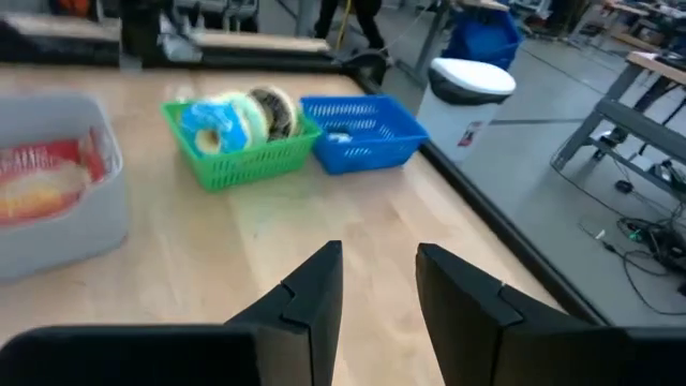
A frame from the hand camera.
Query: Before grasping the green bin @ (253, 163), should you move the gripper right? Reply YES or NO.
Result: NO
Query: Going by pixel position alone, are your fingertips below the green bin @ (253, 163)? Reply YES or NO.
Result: YES
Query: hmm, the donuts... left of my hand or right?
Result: left
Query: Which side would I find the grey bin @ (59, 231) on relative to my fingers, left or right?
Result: left
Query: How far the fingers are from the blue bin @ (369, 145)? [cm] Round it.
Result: 33 centimeters
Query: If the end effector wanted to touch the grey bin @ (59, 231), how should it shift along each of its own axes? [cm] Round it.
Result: left by 22 centimeters, then down by 6 centimeters, then forward by 13 centimeters
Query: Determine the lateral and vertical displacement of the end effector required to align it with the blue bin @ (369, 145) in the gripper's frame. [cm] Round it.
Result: right by 2 centimeters, then down by 4 centimeters
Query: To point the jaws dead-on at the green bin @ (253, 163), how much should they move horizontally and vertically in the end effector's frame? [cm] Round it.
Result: left by 11 centimeters, then down by 5 centimeters
